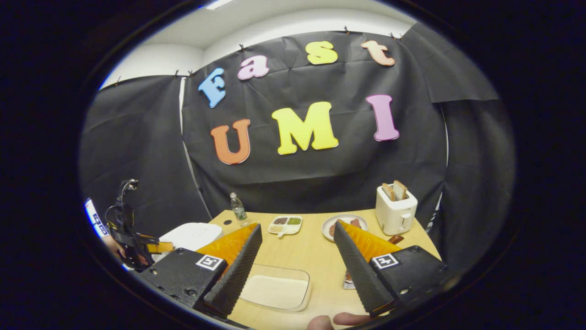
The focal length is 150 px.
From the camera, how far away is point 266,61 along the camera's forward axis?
0.779m

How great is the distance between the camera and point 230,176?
37.84 inches

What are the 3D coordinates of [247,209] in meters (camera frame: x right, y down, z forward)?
(-0.338, 0.334, 0.991)

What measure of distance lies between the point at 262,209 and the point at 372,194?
729 mm

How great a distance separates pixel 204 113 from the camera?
899mm

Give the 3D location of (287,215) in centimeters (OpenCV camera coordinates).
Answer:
(-4.5, 30.1, 78.2)

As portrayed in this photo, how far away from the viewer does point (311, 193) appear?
2.912 feet

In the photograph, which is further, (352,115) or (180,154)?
(180,154)

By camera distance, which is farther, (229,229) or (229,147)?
(229,147)

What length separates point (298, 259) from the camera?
454 mm

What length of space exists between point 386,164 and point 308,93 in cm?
66.6

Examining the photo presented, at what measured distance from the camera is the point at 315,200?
892 millimetres

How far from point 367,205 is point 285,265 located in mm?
644

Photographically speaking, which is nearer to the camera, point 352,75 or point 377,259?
point 377,259

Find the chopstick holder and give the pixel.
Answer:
(348,282)

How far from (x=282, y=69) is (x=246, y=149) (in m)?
0.658

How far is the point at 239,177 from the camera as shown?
95.2cm

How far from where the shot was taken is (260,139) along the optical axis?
88.8cm

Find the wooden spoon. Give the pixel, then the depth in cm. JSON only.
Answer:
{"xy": [394, 238], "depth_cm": 24.7}
